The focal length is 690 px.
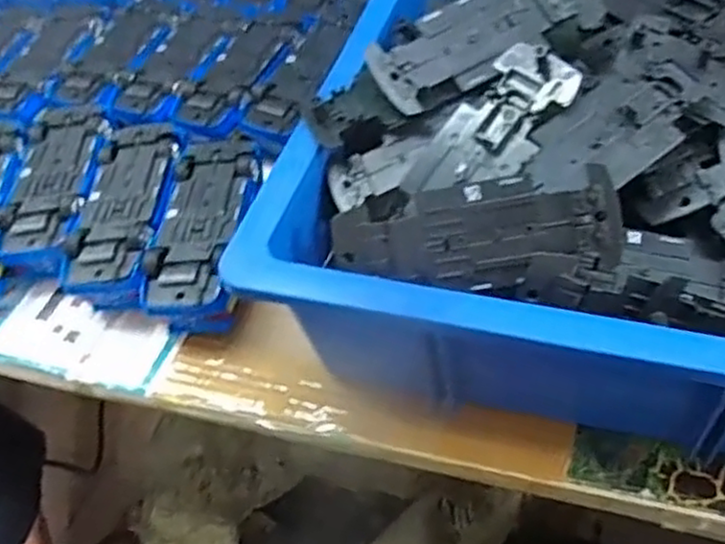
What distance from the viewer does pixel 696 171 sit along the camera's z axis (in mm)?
314

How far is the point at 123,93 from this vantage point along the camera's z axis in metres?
0.532

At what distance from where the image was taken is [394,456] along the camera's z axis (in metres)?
0.372

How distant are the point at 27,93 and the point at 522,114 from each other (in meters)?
0.399

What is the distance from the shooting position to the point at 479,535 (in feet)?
1.739

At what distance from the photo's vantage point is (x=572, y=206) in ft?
0.923

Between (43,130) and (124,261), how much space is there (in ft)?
0.498

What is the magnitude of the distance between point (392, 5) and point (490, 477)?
11.14 inches

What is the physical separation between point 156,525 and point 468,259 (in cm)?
47.7

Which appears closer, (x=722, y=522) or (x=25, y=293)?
(x=722, y=522)

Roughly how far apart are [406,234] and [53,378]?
247 mm

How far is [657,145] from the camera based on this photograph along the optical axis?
300 mm

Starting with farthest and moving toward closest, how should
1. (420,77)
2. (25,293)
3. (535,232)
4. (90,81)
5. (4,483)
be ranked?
1. (4,483)
2. (90,81)
3. (25,293)
4. (420,77)
5. (535,232)

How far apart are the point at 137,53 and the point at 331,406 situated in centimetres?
33.3

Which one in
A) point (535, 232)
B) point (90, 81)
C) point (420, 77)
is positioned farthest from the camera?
point (90, 81)

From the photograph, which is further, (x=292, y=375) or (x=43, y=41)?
(x=43, y=41)

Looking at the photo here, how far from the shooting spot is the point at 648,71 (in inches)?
12.46

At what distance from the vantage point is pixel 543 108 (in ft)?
1.042

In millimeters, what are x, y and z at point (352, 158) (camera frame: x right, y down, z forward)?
(-4, -58, 355)

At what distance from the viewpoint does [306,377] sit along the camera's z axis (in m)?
0.406

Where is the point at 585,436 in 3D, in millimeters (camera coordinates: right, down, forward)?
(118, 87, 349)

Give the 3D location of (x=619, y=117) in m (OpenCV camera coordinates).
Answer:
(0.120, -0.072, 0.307)

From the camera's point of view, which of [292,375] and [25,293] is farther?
[25,293]
